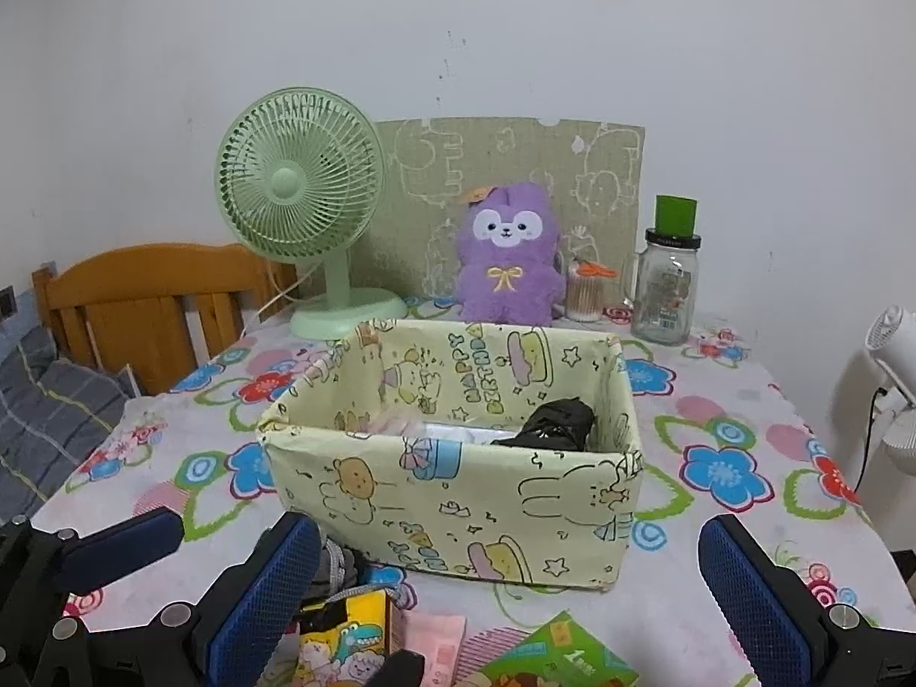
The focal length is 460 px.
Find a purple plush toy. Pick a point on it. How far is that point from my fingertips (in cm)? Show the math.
Where the fingertips would meet: pixel (512, 512), depth ≈ 12.9 cm
Purple plush toy: pixel (510, 281), depth ≈ 55.8 cm
Forward = object depth − fingertip depth = 55.8 − 12.9 = 42.9 cm
Right of the fingertips ≈ 0.1 cm
Down from the fingertips ≈ -16.7 cm
Straight-line distance = √(forward² + right² + down²) = √(42.9² + 0.1² + (-16.7)²) = 46.0 cm
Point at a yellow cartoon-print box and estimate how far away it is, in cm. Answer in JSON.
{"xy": [447, 506], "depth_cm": 21.7}
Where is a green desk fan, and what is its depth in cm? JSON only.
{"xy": [299, 168], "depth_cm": 42.0}
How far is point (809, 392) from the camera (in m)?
0.72
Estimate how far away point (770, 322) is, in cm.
67.4
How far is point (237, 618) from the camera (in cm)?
6.9
